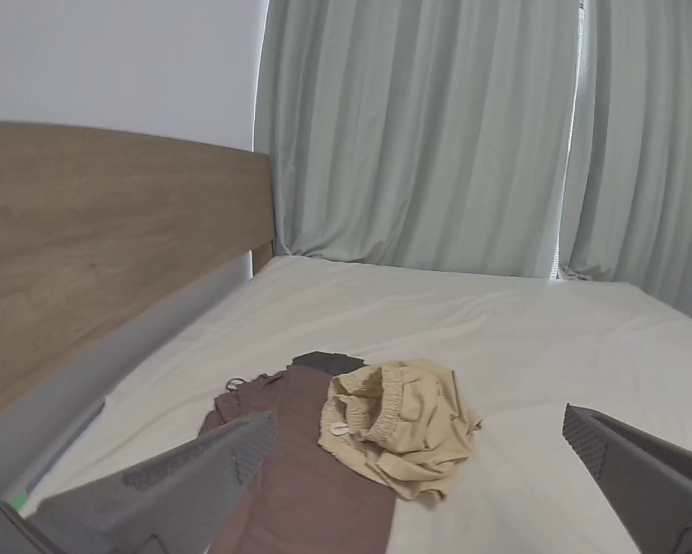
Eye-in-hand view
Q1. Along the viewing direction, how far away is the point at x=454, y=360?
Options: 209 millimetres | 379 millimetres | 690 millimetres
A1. 690 millimetres

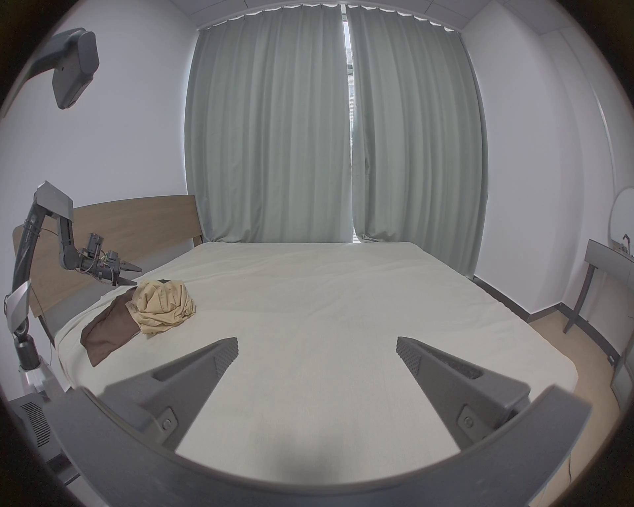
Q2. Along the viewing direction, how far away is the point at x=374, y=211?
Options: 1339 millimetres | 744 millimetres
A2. 1339 millimetres

